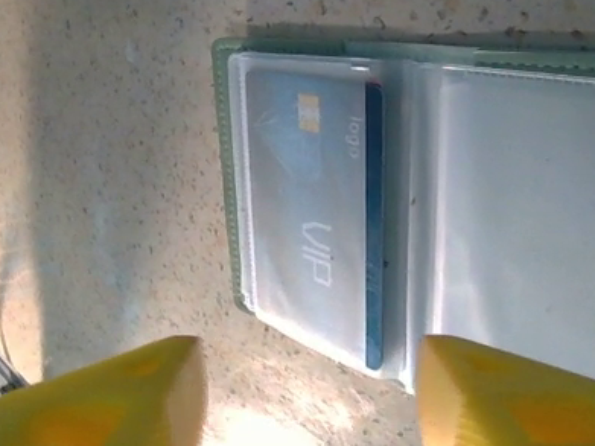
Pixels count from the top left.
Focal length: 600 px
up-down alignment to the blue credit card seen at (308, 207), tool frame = down: 2.5 cm
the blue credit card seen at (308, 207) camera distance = 18.2 cm
